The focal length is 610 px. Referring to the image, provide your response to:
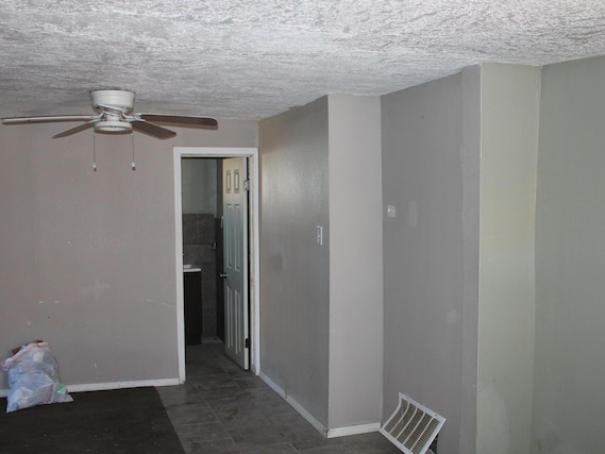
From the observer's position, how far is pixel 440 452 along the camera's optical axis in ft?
11.7

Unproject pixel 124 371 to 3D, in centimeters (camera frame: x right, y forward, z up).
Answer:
(-151, 521, -123)

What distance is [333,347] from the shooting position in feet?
13.4

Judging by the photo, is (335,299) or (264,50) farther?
(335,299)

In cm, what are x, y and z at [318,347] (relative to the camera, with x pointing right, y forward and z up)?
(11, 425, -83)

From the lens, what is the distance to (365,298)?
13.5ft

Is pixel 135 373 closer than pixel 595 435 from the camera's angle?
No

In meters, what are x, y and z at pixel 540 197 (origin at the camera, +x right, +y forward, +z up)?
(1.23, 3.18, 0.15)

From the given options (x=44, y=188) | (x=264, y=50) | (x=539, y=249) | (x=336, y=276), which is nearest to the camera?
(x=264, y=50)

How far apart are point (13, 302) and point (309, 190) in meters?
2.58

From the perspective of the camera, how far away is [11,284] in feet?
16.1

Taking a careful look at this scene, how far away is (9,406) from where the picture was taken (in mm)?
4623

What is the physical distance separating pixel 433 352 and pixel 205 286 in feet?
12.2

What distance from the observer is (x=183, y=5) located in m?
2.03

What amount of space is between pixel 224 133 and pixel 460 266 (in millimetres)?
2728

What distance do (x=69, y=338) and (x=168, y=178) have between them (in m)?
1.55

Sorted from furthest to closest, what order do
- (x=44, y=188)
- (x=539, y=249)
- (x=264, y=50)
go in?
(x=44, y=188) → (x=539, y=249) → (x=264, y=50)

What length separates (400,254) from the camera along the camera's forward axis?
3.92 m

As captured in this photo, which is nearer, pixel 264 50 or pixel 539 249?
pixel 264 50

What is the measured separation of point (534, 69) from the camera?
3155mm

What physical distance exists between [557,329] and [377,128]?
172cm

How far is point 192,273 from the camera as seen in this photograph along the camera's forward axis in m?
6.49

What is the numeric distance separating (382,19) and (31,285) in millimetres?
3890
